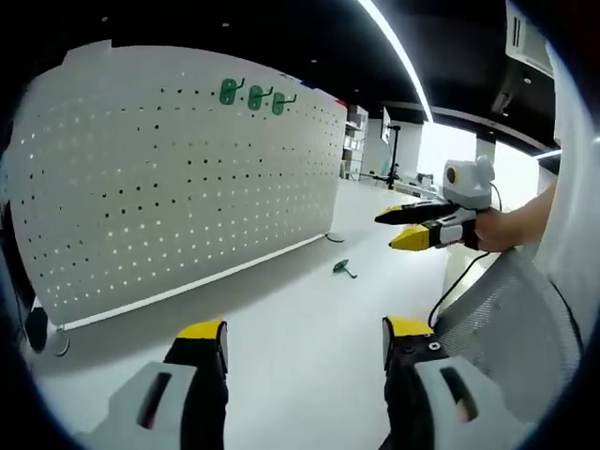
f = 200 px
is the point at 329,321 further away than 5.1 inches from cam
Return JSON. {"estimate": true}
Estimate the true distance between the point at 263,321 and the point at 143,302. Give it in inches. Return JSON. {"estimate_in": 8.1}
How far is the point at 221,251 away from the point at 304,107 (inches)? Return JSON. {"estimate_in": 12.8}
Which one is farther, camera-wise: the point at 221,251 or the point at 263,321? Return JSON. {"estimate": "point at 221,251"}
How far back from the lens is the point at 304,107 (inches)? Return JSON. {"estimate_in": 13.9}
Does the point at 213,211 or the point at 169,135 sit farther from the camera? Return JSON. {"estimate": "point at 213,211"}
